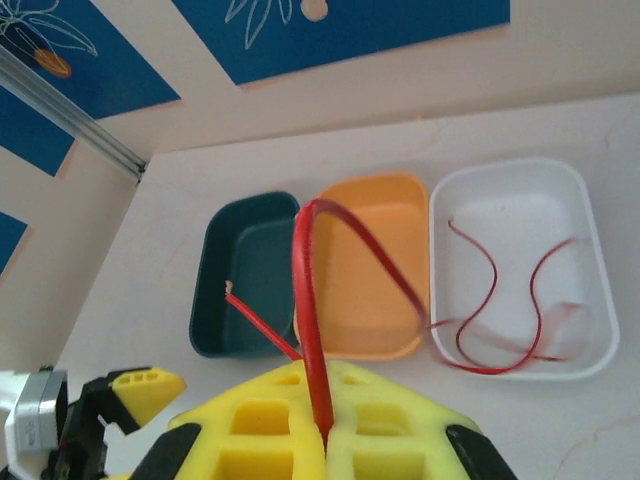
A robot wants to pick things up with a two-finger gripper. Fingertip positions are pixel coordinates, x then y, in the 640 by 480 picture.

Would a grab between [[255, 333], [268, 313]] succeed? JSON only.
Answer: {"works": true}

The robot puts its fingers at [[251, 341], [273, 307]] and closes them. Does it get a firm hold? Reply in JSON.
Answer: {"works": true}

